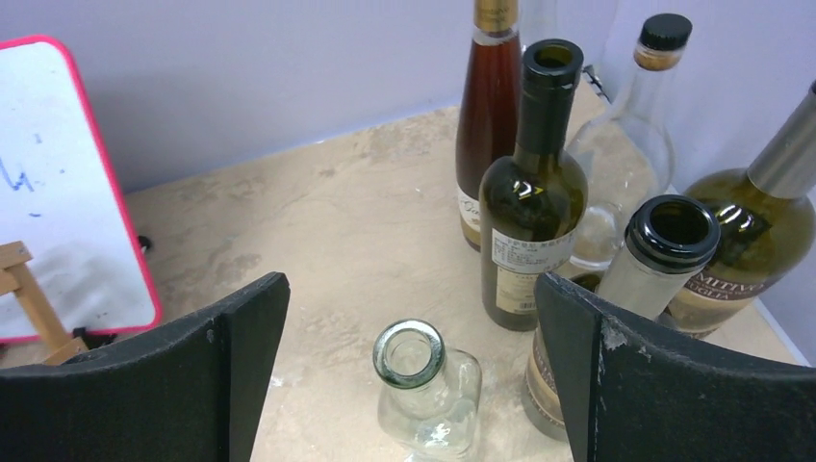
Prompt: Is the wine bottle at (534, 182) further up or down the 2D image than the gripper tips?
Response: In the 2D image, the wine bottle at (534, 182) appears further up.

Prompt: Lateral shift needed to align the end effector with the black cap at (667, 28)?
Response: 15.9 centimetres right to line up with the black cap at (667, 28).

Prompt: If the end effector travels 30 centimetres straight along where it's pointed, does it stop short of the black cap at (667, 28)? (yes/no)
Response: No

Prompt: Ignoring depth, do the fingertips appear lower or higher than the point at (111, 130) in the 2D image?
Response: In the 2D image, the fingertips appear lower than the point at (111, 130).

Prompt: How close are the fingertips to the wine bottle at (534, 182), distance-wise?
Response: Roughly 14.6 centimetres.

